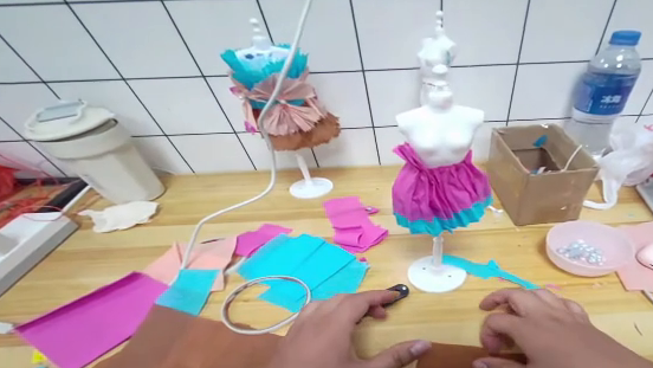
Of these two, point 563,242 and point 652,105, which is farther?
point 652,105

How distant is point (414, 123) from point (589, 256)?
0.290 metres

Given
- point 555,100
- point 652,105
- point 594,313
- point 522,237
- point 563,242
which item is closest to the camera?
point 594,313

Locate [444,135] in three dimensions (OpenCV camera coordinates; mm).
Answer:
(74, -41, 232)

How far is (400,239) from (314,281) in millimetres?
118

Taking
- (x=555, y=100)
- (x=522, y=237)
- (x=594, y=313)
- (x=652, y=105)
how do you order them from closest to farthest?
(x=594, y=313), (x=522, y=237), (x=652, y=105), (x=555, y=100)

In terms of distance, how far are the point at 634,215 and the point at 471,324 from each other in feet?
0.963

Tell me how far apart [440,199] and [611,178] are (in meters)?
0.364

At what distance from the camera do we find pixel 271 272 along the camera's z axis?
1.366 ft

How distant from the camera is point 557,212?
387mm

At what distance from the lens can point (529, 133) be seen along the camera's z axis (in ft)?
1.544

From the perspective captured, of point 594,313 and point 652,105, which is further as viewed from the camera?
point 652,105

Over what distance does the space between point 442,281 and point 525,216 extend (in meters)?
0.153

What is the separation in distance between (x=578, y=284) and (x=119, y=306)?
1.522 feet

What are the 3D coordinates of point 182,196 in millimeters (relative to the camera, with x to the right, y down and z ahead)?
(-202, 30, 618)

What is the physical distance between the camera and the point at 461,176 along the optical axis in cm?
25.4

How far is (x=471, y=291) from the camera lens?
0.339 metres

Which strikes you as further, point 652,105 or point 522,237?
point 652,105

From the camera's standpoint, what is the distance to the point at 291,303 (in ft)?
1.228

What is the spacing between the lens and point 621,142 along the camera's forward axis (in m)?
0.444

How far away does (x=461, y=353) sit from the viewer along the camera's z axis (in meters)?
0.276

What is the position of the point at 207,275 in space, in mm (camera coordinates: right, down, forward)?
(-126, 133, 430)

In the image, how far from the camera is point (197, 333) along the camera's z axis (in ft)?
1.190
